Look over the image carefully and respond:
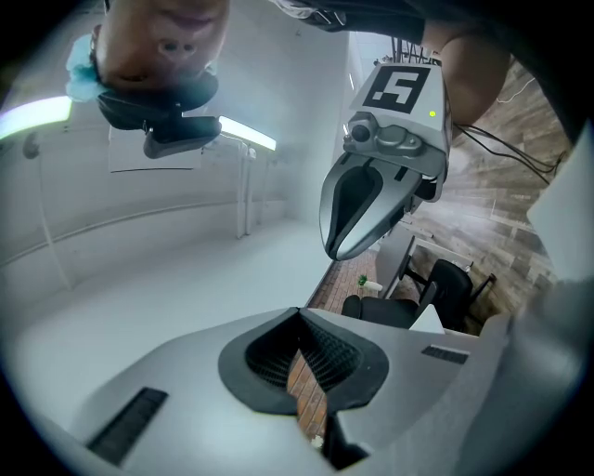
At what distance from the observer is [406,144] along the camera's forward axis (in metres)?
0.09

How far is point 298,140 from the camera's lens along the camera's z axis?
9.539 ft

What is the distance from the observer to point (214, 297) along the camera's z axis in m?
0.92

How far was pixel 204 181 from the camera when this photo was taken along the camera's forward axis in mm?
1658

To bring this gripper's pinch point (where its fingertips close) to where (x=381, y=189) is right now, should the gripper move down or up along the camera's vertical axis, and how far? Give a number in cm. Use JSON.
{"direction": "up", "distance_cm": 9.9}

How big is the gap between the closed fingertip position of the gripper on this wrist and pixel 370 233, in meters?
0.08

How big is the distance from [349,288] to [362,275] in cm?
21.6

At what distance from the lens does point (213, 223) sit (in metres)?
1.83

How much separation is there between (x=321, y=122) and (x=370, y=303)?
3646 millimetres

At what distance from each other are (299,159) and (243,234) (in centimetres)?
223.5

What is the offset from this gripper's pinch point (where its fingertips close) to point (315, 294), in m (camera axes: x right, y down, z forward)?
(0.176, 0.510, 1.268)

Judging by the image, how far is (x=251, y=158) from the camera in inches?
66.41

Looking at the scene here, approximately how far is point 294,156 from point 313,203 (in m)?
1.21

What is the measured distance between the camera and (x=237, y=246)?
5.714 ft

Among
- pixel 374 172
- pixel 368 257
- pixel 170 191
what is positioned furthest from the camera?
pixel 368 257

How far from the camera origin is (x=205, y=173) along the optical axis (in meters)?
1.63

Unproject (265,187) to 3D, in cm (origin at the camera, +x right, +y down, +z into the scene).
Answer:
(-58.9, -98.4, 251.8)

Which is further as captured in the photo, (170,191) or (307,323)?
(170,191)

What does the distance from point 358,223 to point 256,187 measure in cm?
260.2

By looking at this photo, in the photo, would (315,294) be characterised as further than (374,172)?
Yes

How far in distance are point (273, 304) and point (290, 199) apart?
2.79 metres

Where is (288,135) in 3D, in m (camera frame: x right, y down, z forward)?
(-0.201, -2.338, 2.719)

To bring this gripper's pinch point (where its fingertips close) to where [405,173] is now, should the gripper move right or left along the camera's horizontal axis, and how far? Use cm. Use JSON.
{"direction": "right", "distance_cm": 8.7}

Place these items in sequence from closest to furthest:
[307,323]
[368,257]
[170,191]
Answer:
1. [307,323]
2. [170,191]
3. [368,257]

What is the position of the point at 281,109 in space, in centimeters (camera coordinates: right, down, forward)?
(-32.2, -271.8, 229.4)

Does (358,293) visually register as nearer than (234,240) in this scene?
Yes

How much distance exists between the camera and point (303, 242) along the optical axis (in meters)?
2.26
